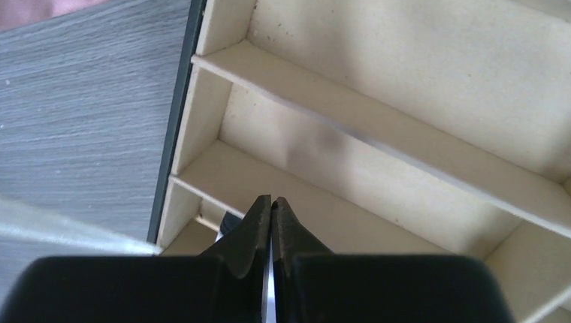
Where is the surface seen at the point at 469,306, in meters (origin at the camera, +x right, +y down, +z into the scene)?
(0.018, 0.014, 0.031)

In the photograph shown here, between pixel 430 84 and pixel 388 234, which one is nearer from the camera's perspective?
pixel 430 84

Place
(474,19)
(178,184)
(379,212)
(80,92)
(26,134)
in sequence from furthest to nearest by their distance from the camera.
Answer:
(26,134) > (80,92) > (379,212) > (178,184) > (474,19)

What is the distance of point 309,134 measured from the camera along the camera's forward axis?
6.72 inches

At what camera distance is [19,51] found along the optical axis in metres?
0.20

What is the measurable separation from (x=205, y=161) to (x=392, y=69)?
0.10 meters

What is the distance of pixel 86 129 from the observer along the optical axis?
0.715 ft

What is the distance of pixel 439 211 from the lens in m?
0.17

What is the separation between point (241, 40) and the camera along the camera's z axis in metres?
0.15

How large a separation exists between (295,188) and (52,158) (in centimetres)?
19.5

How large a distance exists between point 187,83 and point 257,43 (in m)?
0.04

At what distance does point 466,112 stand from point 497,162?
1.00 inches

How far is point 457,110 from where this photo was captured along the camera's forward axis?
14.6 cm

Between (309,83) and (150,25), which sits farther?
(150,25)

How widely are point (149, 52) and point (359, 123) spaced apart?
5.01 inches

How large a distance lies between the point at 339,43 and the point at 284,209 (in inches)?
3.09

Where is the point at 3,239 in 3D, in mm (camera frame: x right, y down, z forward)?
(-282, 78, 312)

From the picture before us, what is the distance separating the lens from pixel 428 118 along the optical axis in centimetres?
15.0

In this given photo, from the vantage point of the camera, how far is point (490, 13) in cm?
12.7

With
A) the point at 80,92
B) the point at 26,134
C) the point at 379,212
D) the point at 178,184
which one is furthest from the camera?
the point at 26,134

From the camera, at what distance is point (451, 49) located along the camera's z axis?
13.6 centimetres

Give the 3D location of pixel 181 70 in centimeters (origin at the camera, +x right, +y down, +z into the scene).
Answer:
(-4.2, -3.6, 12.9)
